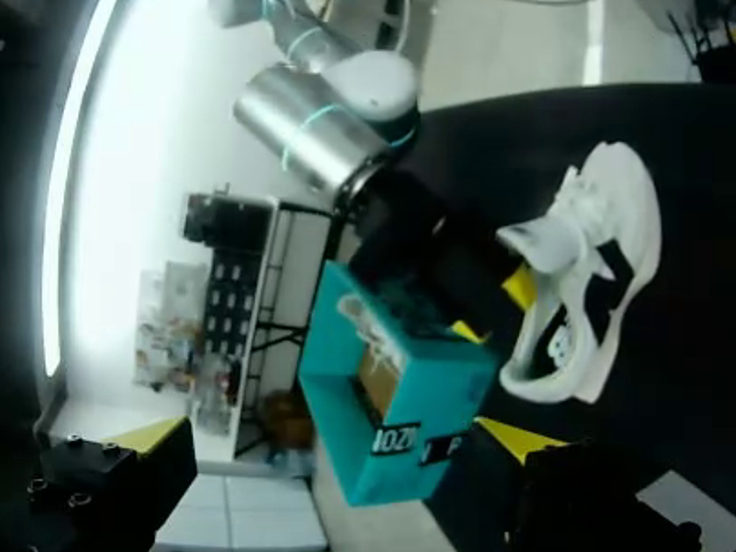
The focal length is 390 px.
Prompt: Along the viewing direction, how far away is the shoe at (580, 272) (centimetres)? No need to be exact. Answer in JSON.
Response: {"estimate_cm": 33}

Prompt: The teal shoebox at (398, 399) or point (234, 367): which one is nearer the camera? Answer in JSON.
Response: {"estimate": "teal shoebox at (398, 399)"}

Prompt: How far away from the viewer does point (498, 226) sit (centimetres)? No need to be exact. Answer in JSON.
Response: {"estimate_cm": 57}

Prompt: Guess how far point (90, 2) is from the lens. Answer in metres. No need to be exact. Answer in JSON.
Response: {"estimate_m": 1.81}

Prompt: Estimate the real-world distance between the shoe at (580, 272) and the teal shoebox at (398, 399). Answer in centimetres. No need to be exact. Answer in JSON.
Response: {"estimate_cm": 27}

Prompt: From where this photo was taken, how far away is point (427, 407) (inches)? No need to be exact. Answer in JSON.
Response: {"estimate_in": 19}

